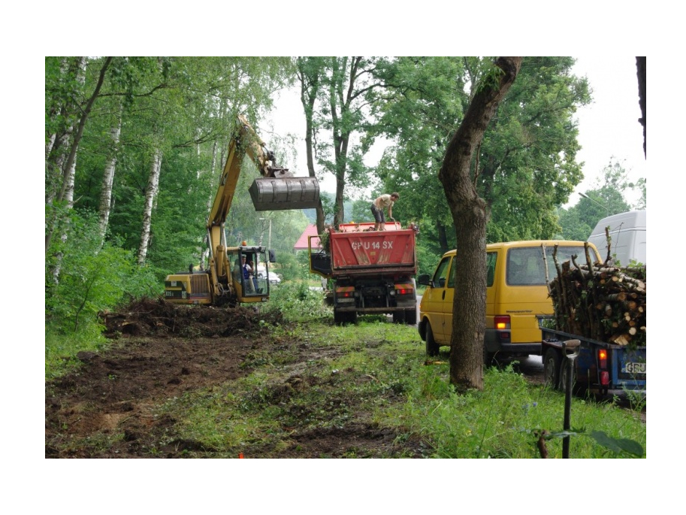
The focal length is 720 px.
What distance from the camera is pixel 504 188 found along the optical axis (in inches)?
1073

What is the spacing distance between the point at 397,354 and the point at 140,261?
12373 mm

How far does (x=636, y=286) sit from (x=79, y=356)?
28.6 feet

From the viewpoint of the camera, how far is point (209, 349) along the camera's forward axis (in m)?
13.8

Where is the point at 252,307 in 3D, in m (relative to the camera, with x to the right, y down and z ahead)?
(-2.33, 1.27, 18.51)

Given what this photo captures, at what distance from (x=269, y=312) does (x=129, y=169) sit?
5.65 m

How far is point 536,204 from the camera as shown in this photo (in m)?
27.9

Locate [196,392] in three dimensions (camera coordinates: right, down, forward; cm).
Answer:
(-185, 171, 910)

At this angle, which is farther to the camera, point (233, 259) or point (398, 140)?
point (398, 140)

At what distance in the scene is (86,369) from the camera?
10.8 metres

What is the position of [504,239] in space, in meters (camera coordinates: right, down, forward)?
(6.33, -0.71, 28.21)

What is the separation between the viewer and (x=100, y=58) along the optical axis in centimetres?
1240

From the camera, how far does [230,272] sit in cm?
1887

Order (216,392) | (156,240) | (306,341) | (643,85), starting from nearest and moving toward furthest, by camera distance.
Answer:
(643,85)
(216,392)
(306,341)
(156,240)

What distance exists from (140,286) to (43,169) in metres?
13.6

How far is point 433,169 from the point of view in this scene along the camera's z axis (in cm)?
2636

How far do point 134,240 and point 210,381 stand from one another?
602 inches

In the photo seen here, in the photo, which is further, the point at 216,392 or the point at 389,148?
the point at 389,148

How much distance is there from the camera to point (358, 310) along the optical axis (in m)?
16.8

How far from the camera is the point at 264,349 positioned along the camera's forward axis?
13443mm

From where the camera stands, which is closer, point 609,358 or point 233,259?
point 609,358

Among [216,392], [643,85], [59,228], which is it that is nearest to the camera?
[643,85]

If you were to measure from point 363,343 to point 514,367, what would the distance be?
3.64 metres
